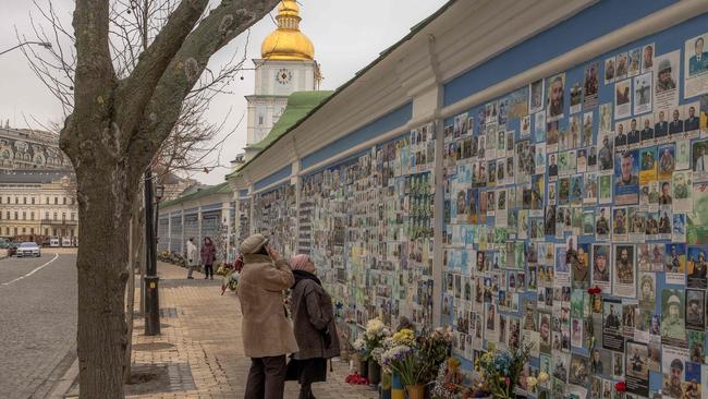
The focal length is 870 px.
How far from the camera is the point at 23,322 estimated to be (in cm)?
1742

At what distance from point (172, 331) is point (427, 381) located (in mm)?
8583

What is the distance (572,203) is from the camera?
5.09 m

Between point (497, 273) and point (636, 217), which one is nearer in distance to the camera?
point (636, 217)

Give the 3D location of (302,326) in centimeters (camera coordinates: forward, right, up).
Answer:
(802, -48, -117)

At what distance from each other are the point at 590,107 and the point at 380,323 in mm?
3948

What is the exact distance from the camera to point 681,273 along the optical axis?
407 centimetres

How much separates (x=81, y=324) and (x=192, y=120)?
582 inches

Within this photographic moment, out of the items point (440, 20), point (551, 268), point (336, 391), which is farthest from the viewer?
point (336, 391)

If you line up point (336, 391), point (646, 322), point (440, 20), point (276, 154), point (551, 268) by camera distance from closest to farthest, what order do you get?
point (646, 322) → point (551, 268) → point (440, 20) → point (336, 391) → point (276, 154)

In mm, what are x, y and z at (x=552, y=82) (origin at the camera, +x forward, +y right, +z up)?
(5445, 1250, 736)

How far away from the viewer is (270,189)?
19.2m

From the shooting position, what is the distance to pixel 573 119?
512 centimetres

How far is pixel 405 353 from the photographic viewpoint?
721cm

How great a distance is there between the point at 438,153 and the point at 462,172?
60 centimetres

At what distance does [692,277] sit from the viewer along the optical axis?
398 cm

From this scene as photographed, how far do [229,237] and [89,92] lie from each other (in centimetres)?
2486

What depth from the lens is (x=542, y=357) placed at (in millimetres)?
5430

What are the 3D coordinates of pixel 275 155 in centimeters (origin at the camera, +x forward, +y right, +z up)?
(1766, -161, 90)

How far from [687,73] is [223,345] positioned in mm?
10081

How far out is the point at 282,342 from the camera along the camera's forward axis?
7238 millimetres

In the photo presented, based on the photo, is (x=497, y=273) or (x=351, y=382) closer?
(x=497, y=273)

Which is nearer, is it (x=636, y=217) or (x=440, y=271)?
(x=636, y=217)
